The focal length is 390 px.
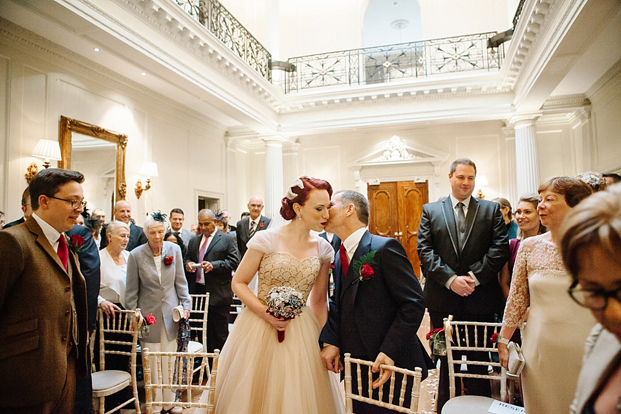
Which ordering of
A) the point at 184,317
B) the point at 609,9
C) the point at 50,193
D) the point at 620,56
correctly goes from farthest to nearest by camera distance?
the point at 620,56 > the point at 609,9 > the point at 184,317 > the point at 50,193

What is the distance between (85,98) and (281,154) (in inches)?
192

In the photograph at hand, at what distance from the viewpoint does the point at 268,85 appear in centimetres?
844

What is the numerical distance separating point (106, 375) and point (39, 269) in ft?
5.33

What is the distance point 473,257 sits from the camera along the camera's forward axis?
283cm

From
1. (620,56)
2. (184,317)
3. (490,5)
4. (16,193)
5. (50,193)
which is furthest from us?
(490,5)

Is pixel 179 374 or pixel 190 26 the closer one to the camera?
pixel 179 374

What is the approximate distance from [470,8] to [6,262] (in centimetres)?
1144

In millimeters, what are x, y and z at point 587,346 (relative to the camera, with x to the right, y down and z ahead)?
(583, 293, 813)

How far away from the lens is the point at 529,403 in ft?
6.08

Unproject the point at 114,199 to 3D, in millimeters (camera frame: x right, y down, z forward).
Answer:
(-3416, -129, 6727)

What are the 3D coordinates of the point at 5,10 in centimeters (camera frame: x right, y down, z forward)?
(-371, -239, 470)

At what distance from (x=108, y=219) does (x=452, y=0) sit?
985 centimetres

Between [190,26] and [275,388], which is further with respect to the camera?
[190,26]

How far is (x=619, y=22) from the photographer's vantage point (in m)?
5.64

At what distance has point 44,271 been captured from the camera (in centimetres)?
183

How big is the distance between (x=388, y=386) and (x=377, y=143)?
9426 mm

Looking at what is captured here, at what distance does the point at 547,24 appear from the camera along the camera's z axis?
17.9ft

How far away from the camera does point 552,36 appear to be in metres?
5.36

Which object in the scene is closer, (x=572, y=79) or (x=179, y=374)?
(x=179, y=374)

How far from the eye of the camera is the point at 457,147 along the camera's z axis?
33.8 feet

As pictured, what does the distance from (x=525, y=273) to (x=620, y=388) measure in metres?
1.49

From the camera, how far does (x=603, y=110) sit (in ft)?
26.2
